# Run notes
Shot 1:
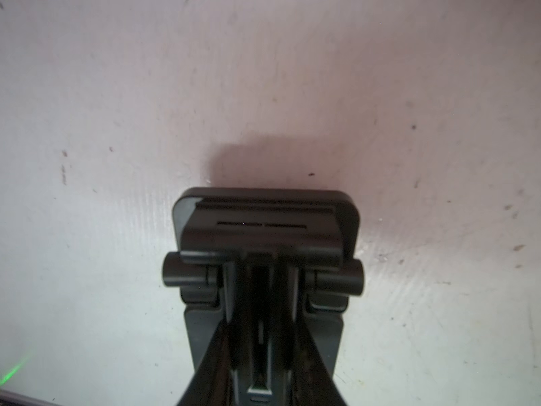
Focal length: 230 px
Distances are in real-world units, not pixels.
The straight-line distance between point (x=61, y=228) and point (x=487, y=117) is 209 mm.
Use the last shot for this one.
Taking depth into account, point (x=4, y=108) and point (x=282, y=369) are 160 mm apart.
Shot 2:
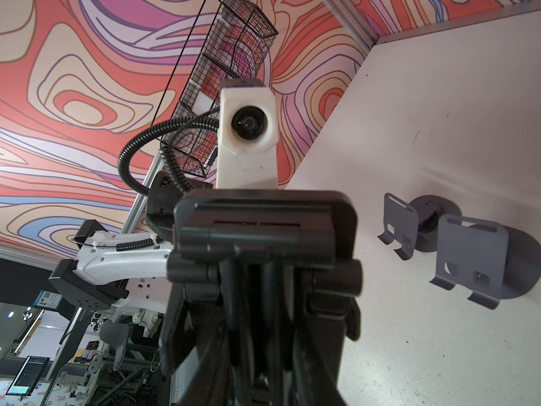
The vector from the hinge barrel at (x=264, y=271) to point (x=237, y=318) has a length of 20 mm.
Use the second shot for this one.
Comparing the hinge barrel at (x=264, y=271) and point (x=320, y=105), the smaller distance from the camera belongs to the hinge barrel at (x=264, y=271).
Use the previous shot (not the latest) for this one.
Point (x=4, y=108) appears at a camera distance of 104 mm.
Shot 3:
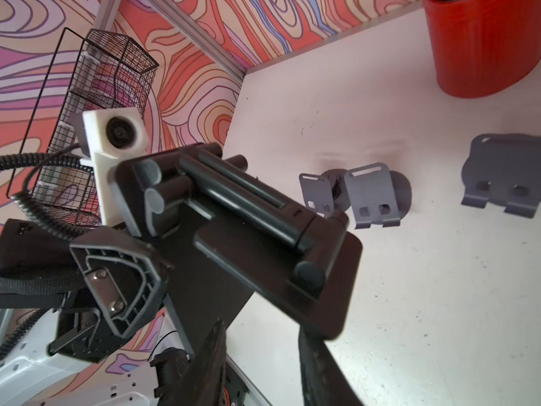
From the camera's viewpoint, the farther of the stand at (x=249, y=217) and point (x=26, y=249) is point (x=26, y=249).
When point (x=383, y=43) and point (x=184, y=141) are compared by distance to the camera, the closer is point (x=383, y=43).
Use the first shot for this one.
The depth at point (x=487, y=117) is 88 mm.
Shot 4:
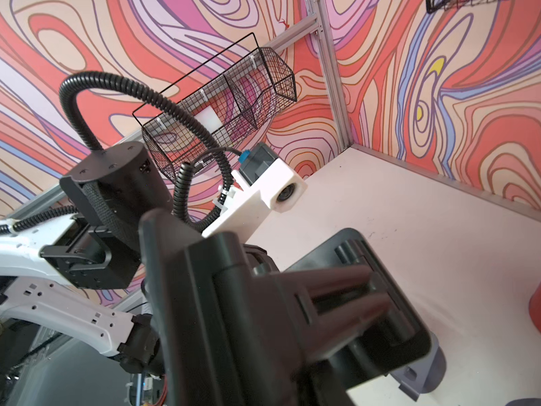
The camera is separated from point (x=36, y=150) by 518 mm.
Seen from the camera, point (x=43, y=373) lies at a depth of 662 mm.
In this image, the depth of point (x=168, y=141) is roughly 604 mm.
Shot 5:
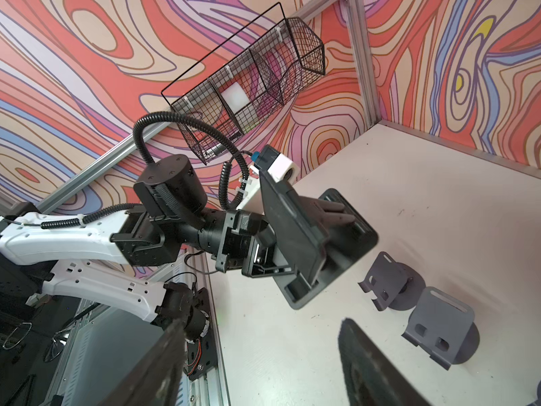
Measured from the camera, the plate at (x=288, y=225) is 162 mm away.
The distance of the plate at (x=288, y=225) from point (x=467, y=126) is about 631 mm.
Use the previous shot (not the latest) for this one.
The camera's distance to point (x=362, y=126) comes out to 762 mm.
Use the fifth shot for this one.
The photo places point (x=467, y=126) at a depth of 555 mm.
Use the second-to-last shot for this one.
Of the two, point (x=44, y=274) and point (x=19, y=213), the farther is point (x=19, y=213).
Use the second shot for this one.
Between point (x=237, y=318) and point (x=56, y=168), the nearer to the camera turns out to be point (x=237, y=318).
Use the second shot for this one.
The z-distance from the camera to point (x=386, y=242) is 378 mm.
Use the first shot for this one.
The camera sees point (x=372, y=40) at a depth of 83 mm.
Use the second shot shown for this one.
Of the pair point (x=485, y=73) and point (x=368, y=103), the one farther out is point (x=368, y=103).
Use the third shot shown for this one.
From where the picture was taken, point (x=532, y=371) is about 238 mm away.
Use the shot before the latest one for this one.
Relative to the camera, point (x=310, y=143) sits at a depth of 816 mm.
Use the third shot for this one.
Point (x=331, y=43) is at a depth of 538 mm.
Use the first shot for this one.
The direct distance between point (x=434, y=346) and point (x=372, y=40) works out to 149 mm.
